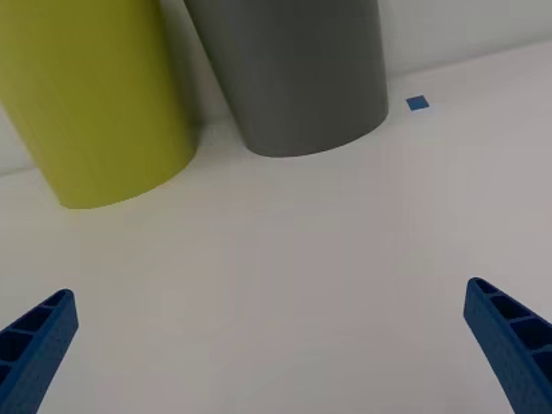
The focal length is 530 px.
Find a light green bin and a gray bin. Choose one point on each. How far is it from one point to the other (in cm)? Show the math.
Light green bin: pixel (86, 79), depth: about 47.0 cm
Gray bin: pixel (287, 24), depth: about 44.8 cm
Gap across the image: about 18.5 cm
Depth gap = 47.0 - 44.8 = 2.2 cm
Straight-line distance = sqrt(gap across the image^2 + depth gap^2) = sqrt(18.5^2 + 2.2^2) = 18.6 cm
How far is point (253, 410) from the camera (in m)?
0.24
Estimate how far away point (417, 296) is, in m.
0.28
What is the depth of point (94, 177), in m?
0.51
